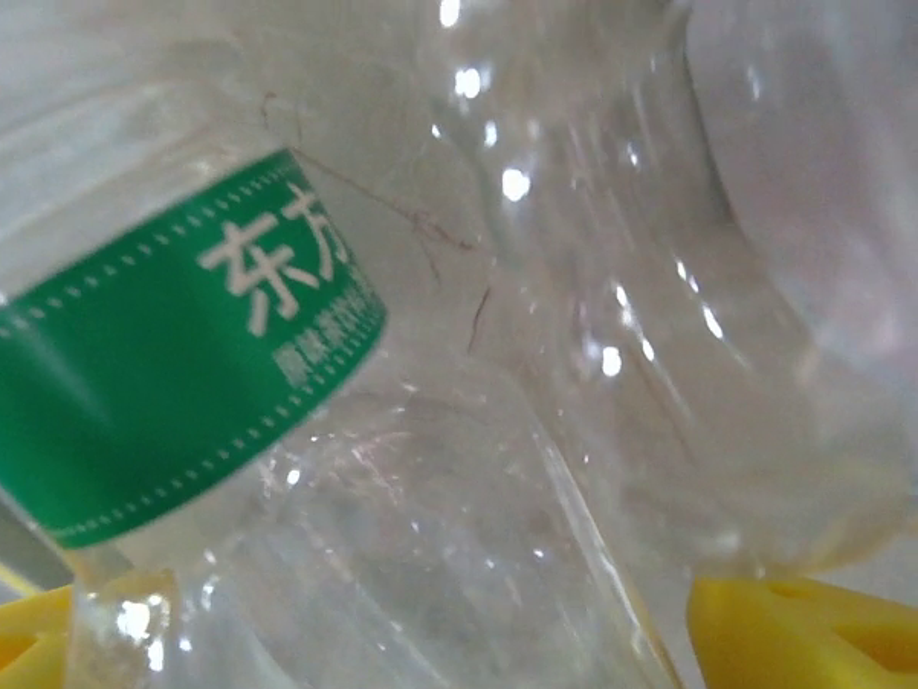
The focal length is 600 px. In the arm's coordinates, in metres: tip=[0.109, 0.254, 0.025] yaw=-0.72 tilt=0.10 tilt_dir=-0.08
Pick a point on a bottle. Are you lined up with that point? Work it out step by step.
Bottle: pixel (323, 527)
Where the gripper would land: (424, 534)
Offset right in the image ≈ -0.017 m
Offset up in the image ≈ 0.005 m
Image right, in the arm's axes = (cos(yaw), sin(yaw)) = (cos(-0.72), sin(-0.72)) = (0.752, -0.659)
Image up, in the arm's axes = (-sin(yaw), cos(yaw)) = (0.659, 0.752)
Move = offset right × image right + offset up × image up = -0.017 × (0.752, -0.659) + 0.005 × (0.659, 0.752) = (-0.009, 0.015) m
Target = tip + move = (0.109, 0.254) + (-0.009, 0.015) = (0.100, 0.269) m
Length of the move = √((-0.009)² + 0.015²) = 0.017 m
Lined up (within 0.02 m)? 0.017 < 0.02, so yes
